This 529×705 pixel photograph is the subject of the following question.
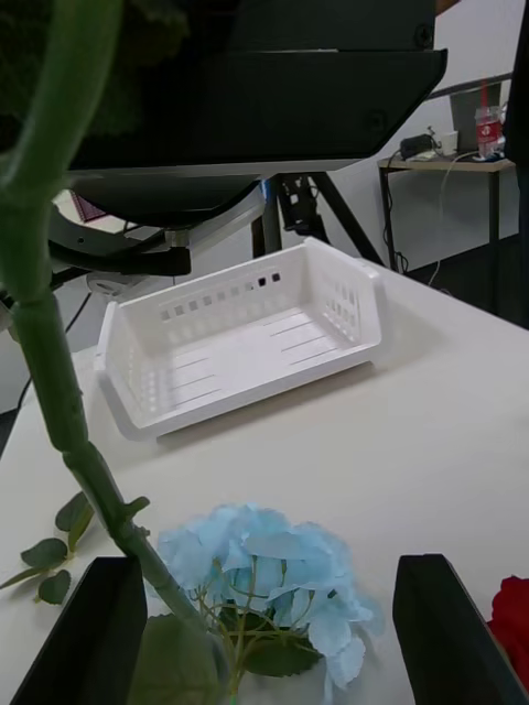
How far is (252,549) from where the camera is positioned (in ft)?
0.92

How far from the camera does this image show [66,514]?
18.28 inches

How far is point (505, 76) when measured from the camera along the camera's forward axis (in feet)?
5.70

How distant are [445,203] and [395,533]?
8.222 ft

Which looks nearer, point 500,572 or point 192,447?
point 500,572

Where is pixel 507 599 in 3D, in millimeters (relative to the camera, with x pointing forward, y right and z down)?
(246, 143, 142)

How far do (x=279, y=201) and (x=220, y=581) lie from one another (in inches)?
34.97

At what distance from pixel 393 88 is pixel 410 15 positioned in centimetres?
1.2

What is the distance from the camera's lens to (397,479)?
0.41 metres

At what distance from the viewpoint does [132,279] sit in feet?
0.73

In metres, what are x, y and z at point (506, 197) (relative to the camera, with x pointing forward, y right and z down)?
(2.514, 1.449, -0.917)

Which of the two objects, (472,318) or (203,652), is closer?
(203,652)

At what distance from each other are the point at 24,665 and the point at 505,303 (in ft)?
7.27

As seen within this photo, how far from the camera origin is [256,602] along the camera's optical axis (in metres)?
0.28

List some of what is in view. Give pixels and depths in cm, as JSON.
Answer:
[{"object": "blue flower", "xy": [274, 574], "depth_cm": 28.0}, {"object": "stem", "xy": [54, 362], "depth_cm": 5.5}]

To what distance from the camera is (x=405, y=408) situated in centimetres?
49.0

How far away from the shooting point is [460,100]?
71.34 inches

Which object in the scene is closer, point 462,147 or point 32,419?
point 32,419
